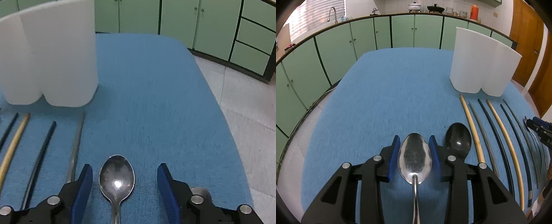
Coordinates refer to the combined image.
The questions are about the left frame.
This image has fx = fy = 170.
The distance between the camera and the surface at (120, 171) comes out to 13cm.
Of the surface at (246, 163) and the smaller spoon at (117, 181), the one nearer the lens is the smaller spoon at (117, 181).
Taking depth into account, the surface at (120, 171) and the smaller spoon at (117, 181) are 1cm apart.
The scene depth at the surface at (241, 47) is 125cm.
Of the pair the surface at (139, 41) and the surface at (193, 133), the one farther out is the surface at (139, 41).
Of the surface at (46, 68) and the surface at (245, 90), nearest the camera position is the surface at (46, 68).
